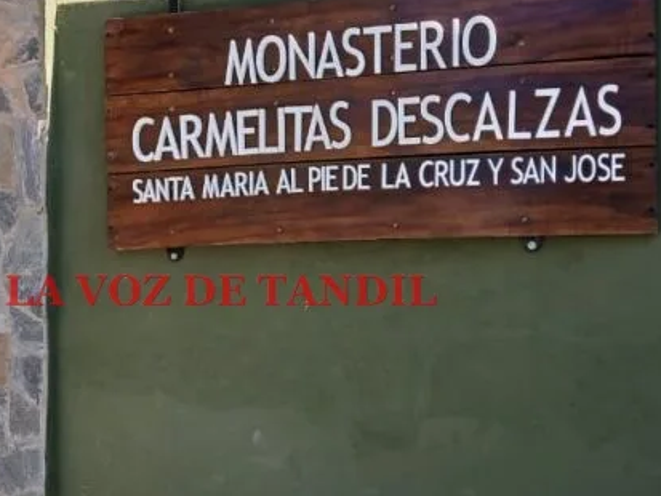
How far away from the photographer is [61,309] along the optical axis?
477 cm

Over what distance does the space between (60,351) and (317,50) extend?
63.2 inches

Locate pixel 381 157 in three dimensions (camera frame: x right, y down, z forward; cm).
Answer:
(18, -33, 438)

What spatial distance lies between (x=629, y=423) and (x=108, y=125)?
2293 millimetres

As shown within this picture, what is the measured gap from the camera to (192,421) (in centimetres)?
461

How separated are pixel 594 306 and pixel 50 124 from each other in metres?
2.26

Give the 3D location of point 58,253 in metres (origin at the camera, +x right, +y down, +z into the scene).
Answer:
(-1.12, 0.02, 4.77)

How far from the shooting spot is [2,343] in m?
4.74

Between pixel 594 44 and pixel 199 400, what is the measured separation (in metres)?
1.98

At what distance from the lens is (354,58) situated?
14.5 ft

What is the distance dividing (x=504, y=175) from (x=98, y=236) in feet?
5.41

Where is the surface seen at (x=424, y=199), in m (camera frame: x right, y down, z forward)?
(0.34, -0.18, 4.33)

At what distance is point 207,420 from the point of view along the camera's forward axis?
460 cm

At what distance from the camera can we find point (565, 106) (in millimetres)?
4209

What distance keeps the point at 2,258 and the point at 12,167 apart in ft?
1.24

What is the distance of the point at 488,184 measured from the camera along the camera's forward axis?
168 inches

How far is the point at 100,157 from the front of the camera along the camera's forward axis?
475cm

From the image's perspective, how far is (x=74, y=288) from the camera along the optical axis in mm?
4763
